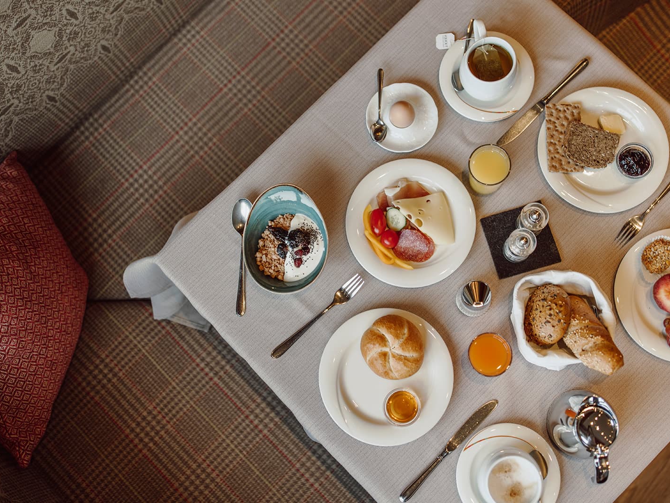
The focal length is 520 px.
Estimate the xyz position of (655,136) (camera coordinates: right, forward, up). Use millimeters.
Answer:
(729, 1118, 263)

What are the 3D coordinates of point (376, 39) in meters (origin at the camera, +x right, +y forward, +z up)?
(0.14, 1.66, 0.68)

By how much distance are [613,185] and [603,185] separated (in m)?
0.02

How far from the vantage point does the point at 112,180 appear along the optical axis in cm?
167

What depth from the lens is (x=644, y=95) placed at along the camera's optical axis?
115 cm

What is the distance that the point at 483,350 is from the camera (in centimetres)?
110

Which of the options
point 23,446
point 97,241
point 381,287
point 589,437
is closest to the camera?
point 589,437

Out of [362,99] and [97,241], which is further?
[97,241]

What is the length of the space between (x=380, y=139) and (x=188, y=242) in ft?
1.61

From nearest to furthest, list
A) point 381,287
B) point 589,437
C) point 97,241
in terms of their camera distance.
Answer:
point 589,437 < point 381,287 < point 97,241

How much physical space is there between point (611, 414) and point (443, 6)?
0.98 m

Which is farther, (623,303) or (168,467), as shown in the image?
(168,467)

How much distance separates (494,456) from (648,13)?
1.42m

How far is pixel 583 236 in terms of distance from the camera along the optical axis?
1.13 m

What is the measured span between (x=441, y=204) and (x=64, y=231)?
1.19m

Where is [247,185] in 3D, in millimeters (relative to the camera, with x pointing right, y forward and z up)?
(-195, 1192, 149)

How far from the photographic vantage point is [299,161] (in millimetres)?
1194

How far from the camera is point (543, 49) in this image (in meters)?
1.18

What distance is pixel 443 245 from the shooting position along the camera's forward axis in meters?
1.14

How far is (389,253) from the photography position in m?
1.12

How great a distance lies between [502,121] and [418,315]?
49 centimetres

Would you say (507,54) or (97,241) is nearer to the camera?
(507,54)

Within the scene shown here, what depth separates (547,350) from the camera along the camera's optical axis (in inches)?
41.7
